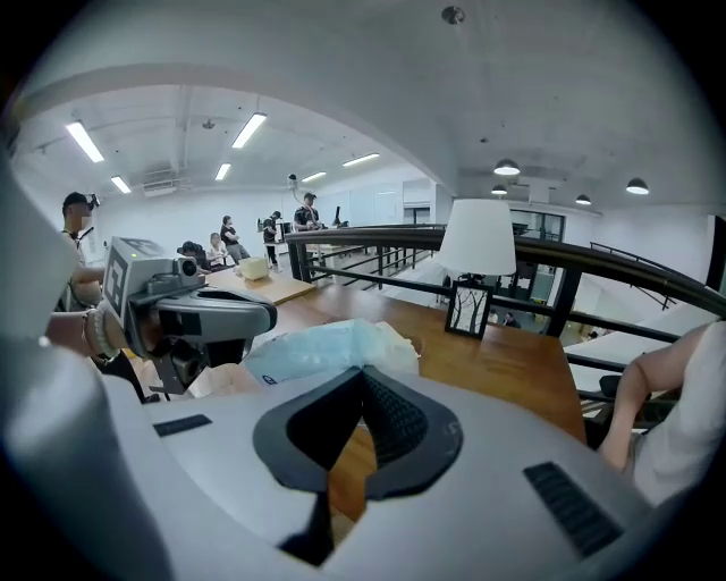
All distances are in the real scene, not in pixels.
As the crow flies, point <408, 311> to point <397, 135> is 7.7 feet.
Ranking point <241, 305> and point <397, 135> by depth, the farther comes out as point <397, 135>.
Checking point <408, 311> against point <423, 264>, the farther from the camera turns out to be point <423, 264>.
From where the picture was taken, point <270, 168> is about 13.5 feet away.
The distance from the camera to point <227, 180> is 11.1 feet.
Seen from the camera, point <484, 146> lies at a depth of 8.7 feet.
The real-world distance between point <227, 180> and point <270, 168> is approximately 4.3 feet.
